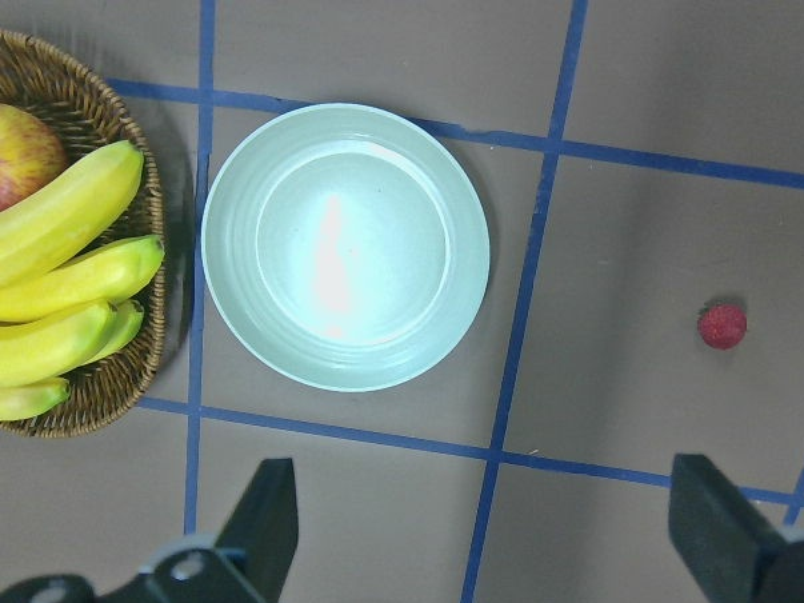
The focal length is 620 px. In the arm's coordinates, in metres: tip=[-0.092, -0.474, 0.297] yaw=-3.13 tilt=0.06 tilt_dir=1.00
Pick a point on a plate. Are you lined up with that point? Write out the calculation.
Plate: at (344, 234)
Going straight down, the gripper lands at: (476, 271)
Gap right in the image ≈ -0.093 m
Gap up in the image ≈ 0.025 m
Image right, in the arm's axes = (cos(yaw), sin(yaw)) = (cos(-3.13), sin(-3.13)) = (-1.000, -0.012)
Image up, in the arm's axes = (-sin(yaw), cos(yaw)) = (0.012, -1.000)
Move = gap right × image right + gap up × image up = -0.093 × (-1.000, -0.012) + 0.025 × (0.012, -1.000) = (0.093, -0.024) m
Goal = tip + move = (-0.092, -0.474) + (0.093, -0.024) = (0.001, -0.498) m
Length of the move = √(0.093² + (-0.024)²) = 0.096 m
Lined up (within 0.02 m)? 0.096 ≥ 0.02, so no
